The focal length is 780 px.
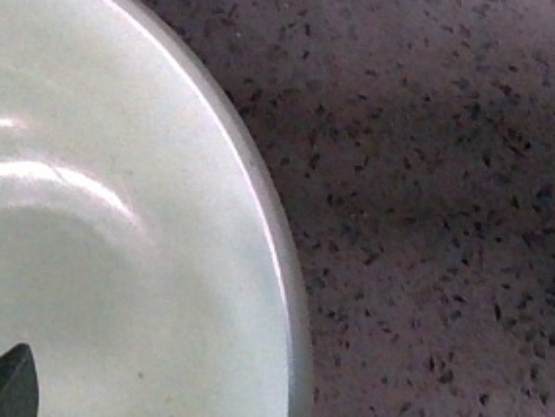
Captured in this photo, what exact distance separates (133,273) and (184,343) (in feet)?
0.058

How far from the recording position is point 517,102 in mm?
149

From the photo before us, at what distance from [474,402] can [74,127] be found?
0.305ft

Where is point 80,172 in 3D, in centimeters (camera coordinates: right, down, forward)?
(-4.0, -0.7, 15.9)

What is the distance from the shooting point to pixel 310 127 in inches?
6.12

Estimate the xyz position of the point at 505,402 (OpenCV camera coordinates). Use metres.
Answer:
(0.043, 0.036, 0.147)

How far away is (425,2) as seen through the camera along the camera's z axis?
15.3cm

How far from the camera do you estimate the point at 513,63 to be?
150 millimetres

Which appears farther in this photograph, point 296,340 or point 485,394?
point 485,394

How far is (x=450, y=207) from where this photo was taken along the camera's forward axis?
0.493 feet

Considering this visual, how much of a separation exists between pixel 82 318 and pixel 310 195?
0.053 m

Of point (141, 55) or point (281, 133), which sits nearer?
point (141, 55)

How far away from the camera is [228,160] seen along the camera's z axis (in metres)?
0.099

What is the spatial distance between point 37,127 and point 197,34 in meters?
0.038

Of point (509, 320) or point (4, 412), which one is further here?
point (509, 320)

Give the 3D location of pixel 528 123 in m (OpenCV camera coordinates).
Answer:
(0.048, -0.016, 0.149)

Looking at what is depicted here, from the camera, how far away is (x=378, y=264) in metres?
0.152

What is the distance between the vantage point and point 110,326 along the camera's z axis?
0.521 feet

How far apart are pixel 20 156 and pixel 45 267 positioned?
24mm

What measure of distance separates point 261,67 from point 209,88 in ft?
0.201

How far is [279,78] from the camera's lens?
15.7cm
